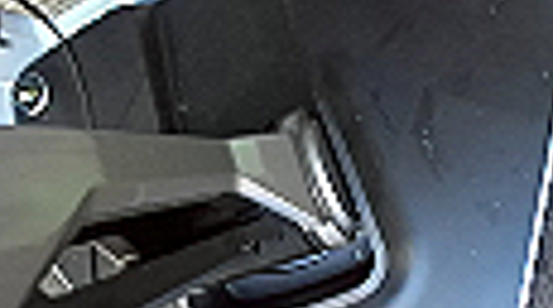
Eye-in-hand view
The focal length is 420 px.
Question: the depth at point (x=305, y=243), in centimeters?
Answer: 33.9 cm.

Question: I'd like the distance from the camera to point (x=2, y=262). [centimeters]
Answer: 11.3 cm.

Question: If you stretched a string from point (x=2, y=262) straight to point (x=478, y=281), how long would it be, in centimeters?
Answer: 35.0 cm.

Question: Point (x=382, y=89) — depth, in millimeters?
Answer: 400 mm.

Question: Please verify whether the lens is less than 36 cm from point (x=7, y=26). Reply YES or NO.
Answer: NO.

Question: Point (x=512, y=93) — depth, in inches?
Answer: 14.0 in.

